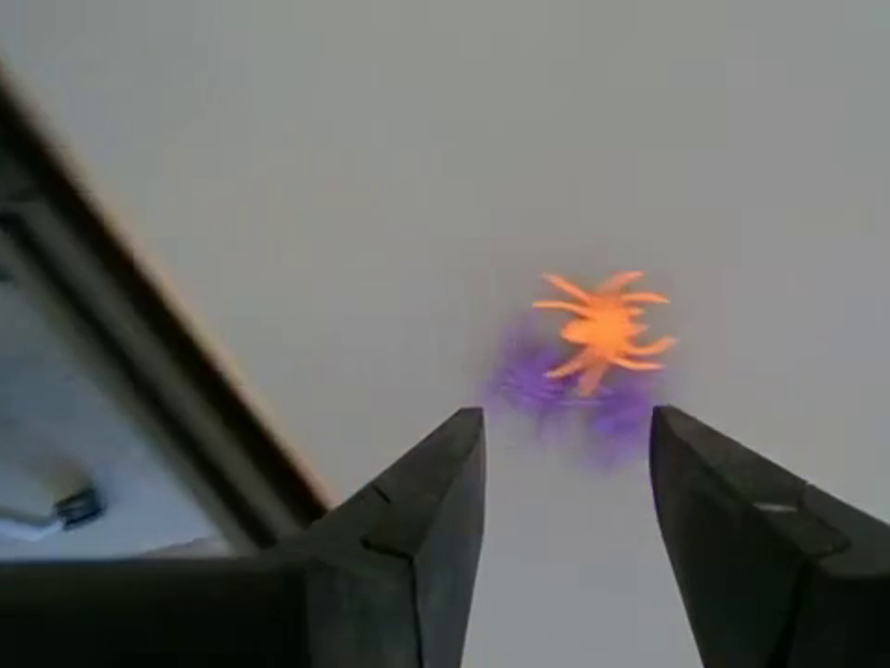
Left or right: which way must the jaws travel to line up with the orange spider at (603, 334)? Right
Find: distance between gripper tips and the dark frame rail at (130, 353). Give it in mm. Around 129 mm
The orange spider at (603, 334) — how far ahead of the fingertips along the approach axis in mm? Around 64 mm
